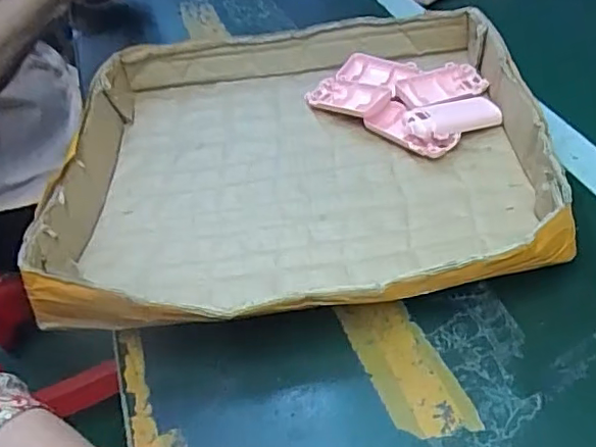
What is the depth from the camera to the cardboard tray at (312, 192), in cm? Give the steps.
Opposite edges: (18, 255), (572, 192)
True span across the line of sight ≈ 49.9 cm
Apparent span = √((572 − 18)² + (255 − 192)²) = 558 px
Focal length ≈ 580 px
Depth = focal length × true span ÷ apparent span = 580 × 49.9 ÷ 558 = 51.9 cm
